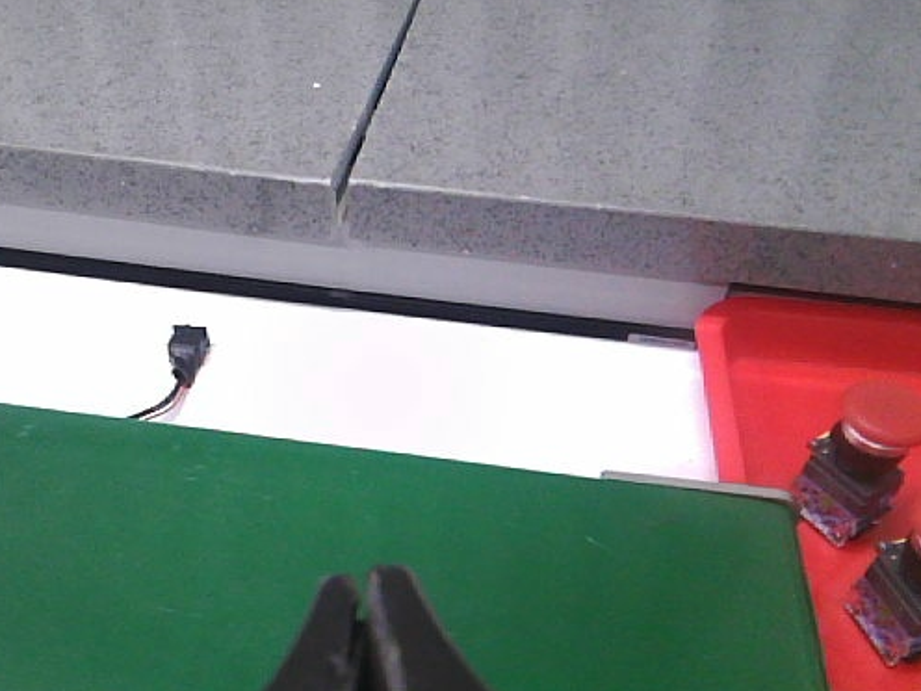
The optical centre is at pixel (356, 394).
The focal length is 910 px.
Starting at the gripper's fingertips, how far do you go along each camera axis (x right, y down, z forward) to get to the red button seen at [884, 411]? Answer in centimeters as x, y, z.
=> (22.4, -2.5, 27.9)
